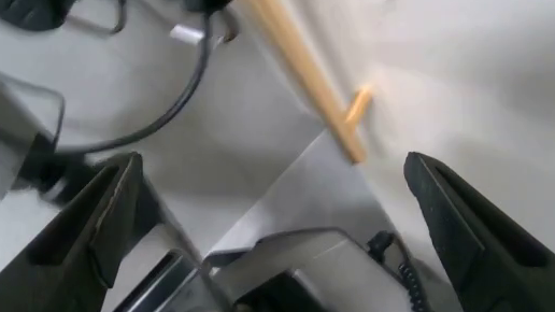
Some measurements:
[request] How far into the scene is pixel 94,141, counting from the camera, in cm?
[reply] 63.7cm
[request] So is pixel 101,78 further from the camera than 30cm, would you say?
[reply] yes
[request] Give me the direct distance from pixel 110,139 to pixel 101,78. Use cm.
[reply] 12.0cm
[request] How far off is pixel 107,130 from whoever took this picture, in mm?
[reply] 644mm
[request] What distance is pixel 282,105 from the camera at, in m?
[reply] 0.839m
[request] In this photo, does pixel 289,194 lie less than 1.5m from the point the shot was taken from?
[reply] yes
